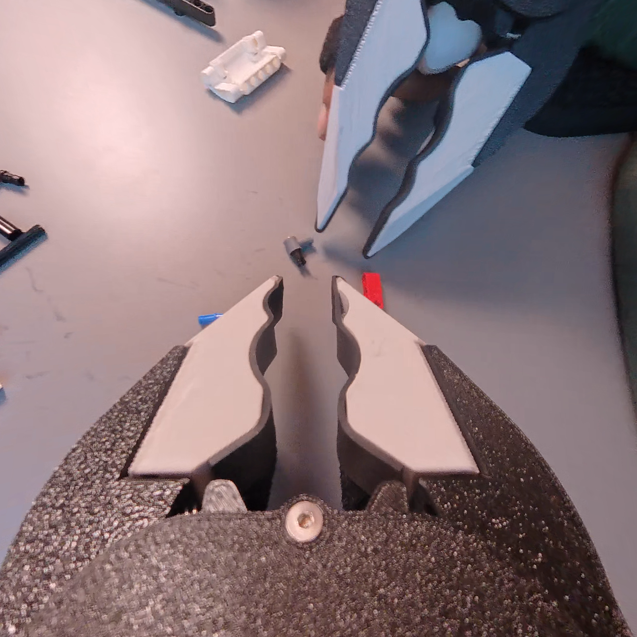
Q: The spot at pixel (165, 441) is it farther from camera than the tiny grey-and-black pin located at (295, 250)?
A: no
Q: In this picture, how far from the camera is the worktop located at (137, 131)? No need to be exact.
A: about 0.18 m
Q: Distance of the worktop located at (137, 131) relative to the tiny grey-and-black pin located at (295, 250)? No need to be exact.
A: about 0.12 m
Q: Distance of the spot at pixel (390, 321) from the lens? No need to be exact.
A: about 0.11 m
Q: Seen from the camera, which is farther off, the spot at pixel (264, 477) or the spot at pixel (427, 425)?
A: the spot at pixel (264, 477)
